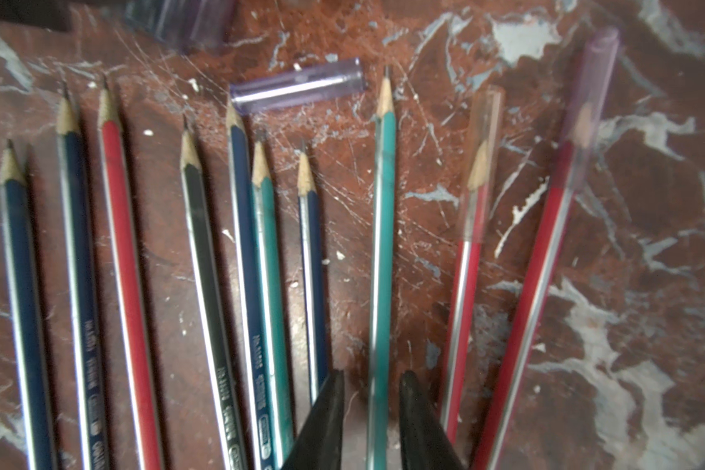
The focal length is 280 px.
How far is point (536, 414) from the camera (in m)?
0.10
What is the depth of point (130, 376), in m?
0.11
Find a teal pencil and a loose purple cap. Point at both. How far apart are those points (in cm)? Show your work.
Teal pencil: at (381, 237), depth ≈ 9.9 cm
Loose purple cap: at (296, 85), depth ≈ 9.5 cm
Difference in the image plane ≈ 5.6 cm
Depth difference = 9.9 - 9.5 = 0.4 cm
Distance = sqrt(difference in the image plane^2 + depth difference^2) = sqrt(5.6^2 + 0.4^2) = 5.6 cm
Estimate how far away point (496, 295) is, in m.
0.10
